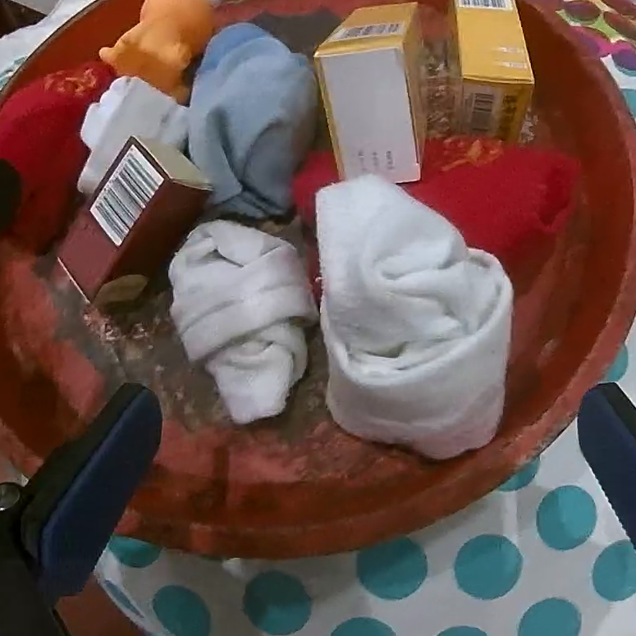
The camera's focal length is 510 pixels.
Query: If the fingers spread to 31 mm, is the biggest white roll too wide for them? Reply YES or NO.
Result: YES
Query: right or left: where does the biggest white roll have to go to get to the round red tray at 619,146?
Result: Right
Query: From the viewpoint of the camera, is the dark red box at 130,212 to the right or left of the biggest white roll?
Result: Left
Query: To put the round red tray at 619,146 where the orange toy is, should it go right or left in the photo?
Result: Left
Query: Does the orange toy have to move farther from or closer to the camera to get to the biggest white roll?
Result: Closer
